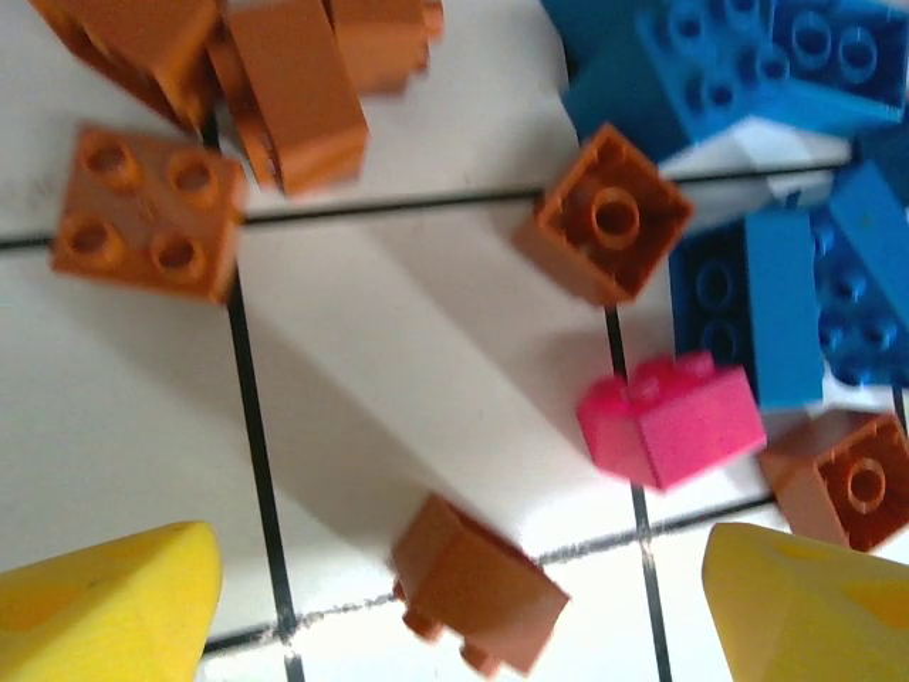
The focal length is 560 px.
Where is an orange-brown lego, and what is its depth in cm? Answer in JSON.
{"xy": [465, 581], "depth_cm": 11.8}
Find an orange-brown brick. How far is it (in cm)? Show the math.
Pixel: (601, 230)
Edges: (561, 283), (654, 166)
Span in pixels = sqrt((654 - 561)^2 + (283 - 166)^2) = 149 px
True span: about 3.6 cm
Depth = focal length * true span / span in pixels = 560 * 3.6 / 149 = 13.5 cm
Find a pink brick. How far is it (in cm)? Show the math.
Pixel: (683, 418)
Edges: (589, 451), (749, 388)
Span in pixels = sqrt((749 - 589)^2 + (451 - 388)^2) = 172 px
True span: about 4.3 cm
Depth = focal length * true span / span in pixels = 560 * 4.3 / 172 = 14.0 cm
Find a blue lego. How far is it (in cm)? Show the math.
Pixel: (743, 273)
Edges: (737, 220), (752, 389)
Span in pixels = sqrt((752 - 737)^2 + (389 - 220)^2) = 170 px
True span: about 4.2 cm
Depth = focal length * true span / span in pixels = 560 * 4.2 / 170 = 13.8 cm
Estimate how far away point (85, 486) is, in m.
0.128
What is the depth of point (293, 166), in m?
0.117
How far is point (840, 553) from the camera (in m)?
0.077
